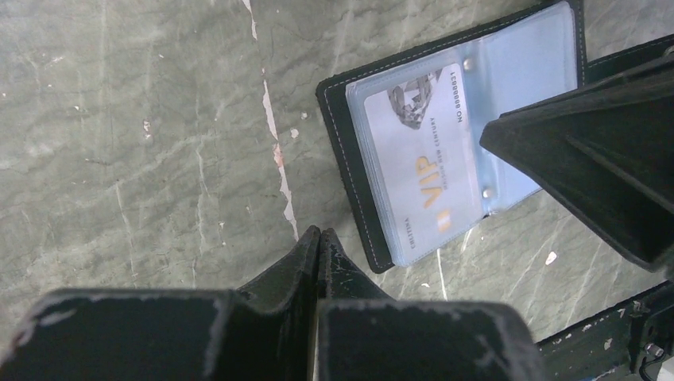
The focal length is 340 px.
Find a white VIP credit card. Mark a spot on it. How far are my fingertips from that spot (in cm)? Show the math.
Where the fingertips would meet: at (321, 233), depth: about 14.9 cm
White VIP credit card: at (415, 111), depth: about 15.8 cm
Forward = object depth - fingertip depth = 15.8 - 14.9 = 0.9 cm
Right of the fingertips: about 4.2 cm
Down from the fingertips: about -5.5 cm
Distance = sqrt(forward^2 + right^2 + down^2) = sqrt(0.9^2 + 4.2^2 + (-5.5)^2) = 7.0 cm
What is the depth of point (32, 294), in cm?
13.6
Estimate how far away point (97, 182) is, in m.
0.13
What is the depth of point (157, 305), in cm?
3.3
